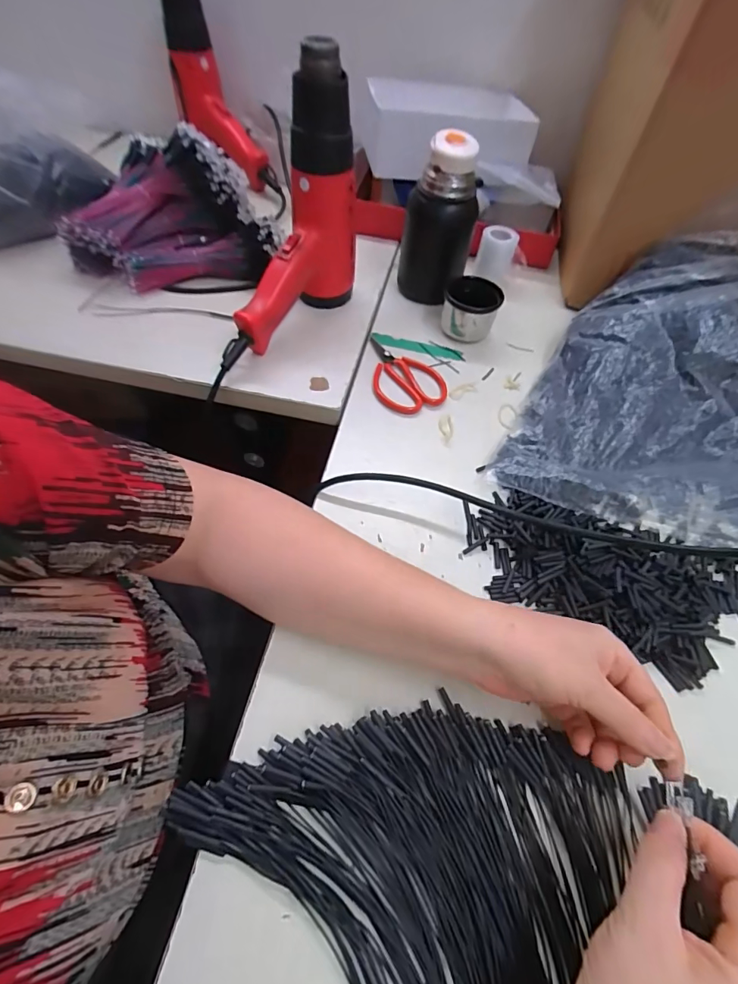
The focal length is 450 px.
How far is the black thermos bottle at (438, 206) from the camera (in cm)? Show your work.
Edges: (462, 130), (418, 303)
Physical size ≈ 21.8 cm
Apparent size = √((462 - 418)² + (303 - 130)²) = 179 px
Distance = focal length · physical size / apparent size = 450 · 21.8 / 179 = 54.8 cm
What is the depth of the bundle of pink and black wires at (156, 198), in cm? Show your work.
Edges: (58, 233), (280, 233)
Physical size ≈ 28.7 cm
Apparent size = 280 - 58 = 222 px
Distance = focal length · physical size / apparent size = 450 · 28.7 / 222 = 58.2 cm
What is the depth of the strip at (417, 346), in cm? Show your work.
Edges: (372, 339), (463, 355)
Physical size ≈ 11.5 cm
Apparent size = √((463 - 372)² + (355 - 339)²) = 92 px
Distance = focal length · physical size / apparent size = 450 · 11.5 / 92 = 56.2 cm
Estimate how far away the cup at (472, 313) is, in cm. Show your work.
Edges: (472, 275), (472, 343)
Physical size ≈ 8.4 cm
Apparent size = 343 - 275 = 68 px
Distance = focal length · physical size / apparent size = 450 · 8.4 / 68 = 55.6 cm
